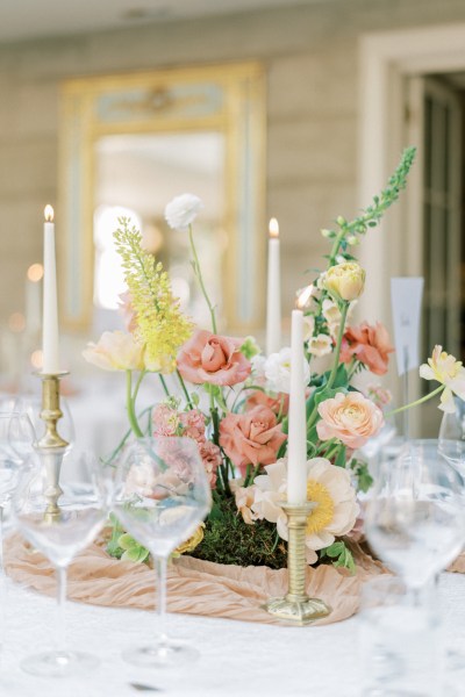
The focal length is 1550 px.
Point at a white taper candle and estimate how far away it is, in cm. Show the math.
Position in the image: (297, 411)
Opposite edges: (297, 504), (306, 288)
Span in pixels = sqrt((306 - 297)^2 + (504 - 288)^2) = 216 px
Actual span ≈ 23.4 cm
Distance from the camera = focal length * actual span / span in pixels = 1550 * 23.4 / 216 = 167.9 cm
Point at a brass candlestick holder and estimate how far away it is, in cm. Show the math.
Position in the image: (51, 442)
Opposite edges: (49, 373), (52, 519)
Span in pixels = sqrt((52 - 49)^2 + (519 - 373)^2) = 146 px
Actual span ≈ 17.0 cm
Distance from the camera = focal length * actual span / span in pixels = 1550 * 17.0 / 146 = 180.5 cm
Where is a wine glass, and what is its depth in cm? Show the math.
Position in the image: (162, 518)
Opposite edges: (159, 665), (162, 437)
Span in pixels = sqrt((162 - 159)^2 + (665 - 437)^2) = 228 px
Actual span ≈ 23.7 cm
Distance from the camera = focal length * actual span / span in pixels = 1550 * 23.7 / 228 = 161.1 cm
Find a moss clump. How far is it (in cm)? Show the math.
Position in the image: (240, 539)
Opposite edges: (205, 527), (286, 555)
Span in pixels = sqrt((286 - 205)^2 + (555 - 527)^2) = 86 px
Actual span ≈ 10.4 cm
Distance from the camera = focal length * actual span / span in pixels = 1550 * 10.4 / 86 = 187.4 cm
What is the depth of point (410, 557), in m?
1.57
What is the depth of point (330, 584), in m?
1.81
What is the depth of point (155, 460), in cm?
163.3
